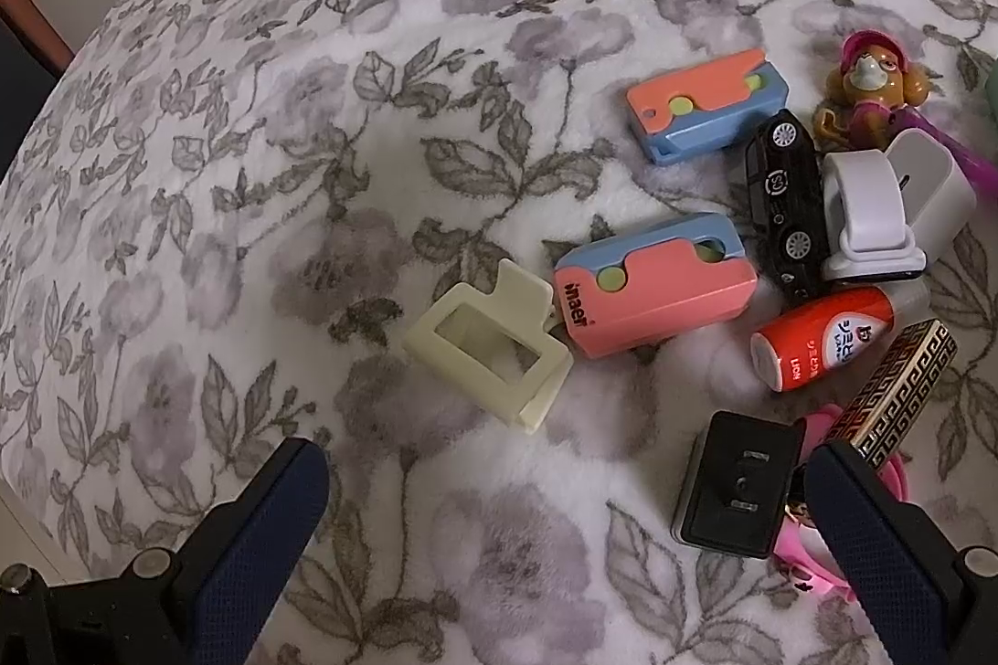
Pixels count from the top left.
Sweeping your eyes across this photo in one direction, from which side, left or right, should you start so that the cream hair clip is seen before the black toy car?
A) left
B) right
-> A) left
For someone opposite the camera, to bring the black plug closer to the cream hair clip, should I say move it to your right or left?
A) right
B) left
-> A) right
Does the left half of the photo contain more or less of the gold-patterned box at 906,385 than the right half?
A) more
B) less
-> B) less
